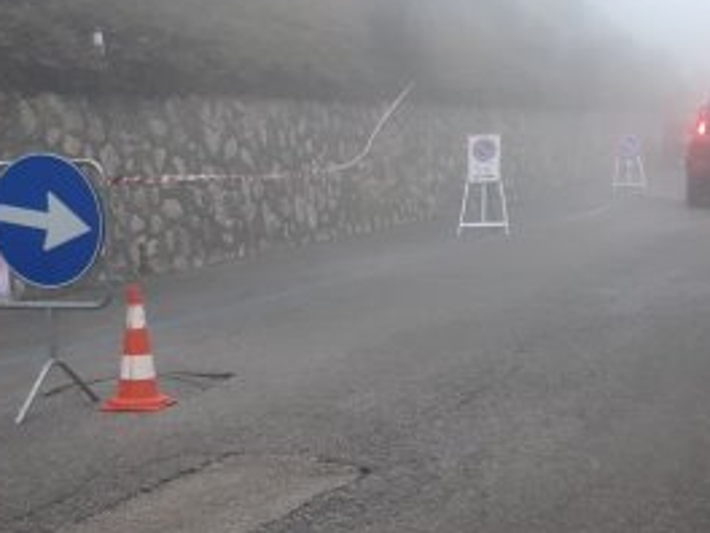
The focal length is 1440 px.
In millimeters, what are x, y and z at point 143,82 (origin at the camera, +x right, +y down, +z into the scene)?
(-2445, -2131, 16722)

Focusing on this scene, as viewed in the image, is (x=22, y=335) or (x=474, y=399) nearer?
(x=474, y=399)

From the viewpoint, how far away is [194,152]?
17813mm

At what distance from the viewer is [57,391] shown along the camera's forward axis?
8563mm

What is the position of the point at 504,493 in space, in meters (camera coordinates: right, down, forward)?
(0.63, 0.95, 6.06)

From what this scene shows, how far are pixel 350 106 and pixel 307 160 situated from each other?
2101 millimetres

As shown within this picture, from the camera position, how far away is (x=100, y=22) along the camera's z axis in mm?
17287

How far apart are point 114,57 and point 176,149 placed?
1497mm

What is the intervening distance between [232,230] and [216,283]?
10.8ft

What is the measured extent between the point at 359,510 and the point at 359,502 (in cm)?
12

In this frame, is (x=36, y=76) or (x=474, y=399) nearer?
(x=474, y=399)

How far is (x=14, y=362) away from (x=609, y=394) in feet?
13.7

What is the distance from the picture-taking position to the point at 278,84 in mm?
20154

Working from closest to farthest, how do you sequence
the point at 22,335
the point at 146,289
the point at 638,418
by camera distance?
the point at 638,418 → the point at 22,335 → the point at 146,289

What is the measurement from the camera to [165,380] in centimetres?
892

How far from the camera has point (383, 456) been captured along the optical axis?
6.74m

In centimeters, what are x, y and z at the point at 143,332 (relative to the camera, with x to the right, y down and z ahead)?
(-119, 37, 815)

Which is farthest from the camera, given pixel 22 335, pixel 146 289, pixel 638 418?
pixel 146 289

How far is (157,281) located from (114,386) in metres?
6.45

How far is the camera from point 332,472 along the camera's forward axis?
6.45m

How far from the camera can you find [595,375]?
28.6 feet

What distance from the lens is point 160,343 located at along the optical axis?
1054 cm
